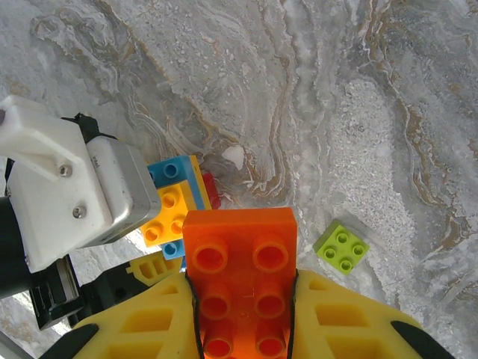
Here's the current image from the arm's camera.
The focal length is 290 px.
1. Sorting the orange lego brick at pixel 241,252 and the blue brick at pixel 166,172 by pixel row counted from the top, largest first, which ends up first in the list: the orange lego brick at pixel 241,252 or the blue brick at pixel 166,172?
the orange lego brick
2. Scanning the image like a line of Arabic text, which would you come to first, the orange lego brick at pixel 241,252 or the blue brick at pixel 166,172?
the orange lego brick
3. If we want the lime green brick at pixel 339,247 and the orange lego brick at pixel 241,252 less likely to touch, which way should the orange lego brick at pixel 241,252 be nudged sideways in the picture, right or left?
left
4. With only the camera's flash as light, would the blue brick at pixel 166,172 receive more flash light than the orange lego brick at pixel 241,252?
no
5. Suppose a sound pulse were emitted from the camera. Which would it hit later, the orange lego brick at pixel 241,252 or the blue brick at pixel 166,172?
the blue brick
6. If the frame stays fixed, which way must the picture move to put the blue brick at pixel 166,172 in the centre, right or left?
right
